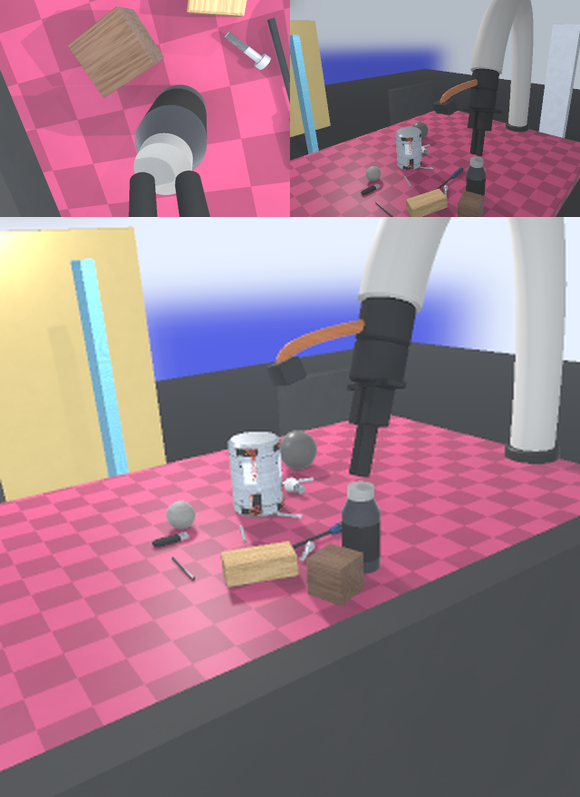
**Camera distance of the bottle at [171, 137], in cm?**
~14.1 cm

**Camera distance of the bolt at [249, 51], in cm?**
~20.0 cm

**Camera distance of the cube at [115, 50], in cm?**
~18.3 cm

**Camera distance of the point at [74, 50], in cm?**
~19.0 cm

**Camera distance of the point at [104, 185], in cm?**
~27.4 cm

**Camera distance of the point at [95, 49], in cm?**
~18.6 cm

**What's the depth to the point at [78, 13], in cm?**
~22.7 cm

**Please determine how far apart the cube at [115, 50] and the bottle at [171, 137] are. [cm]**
~7.7 cm

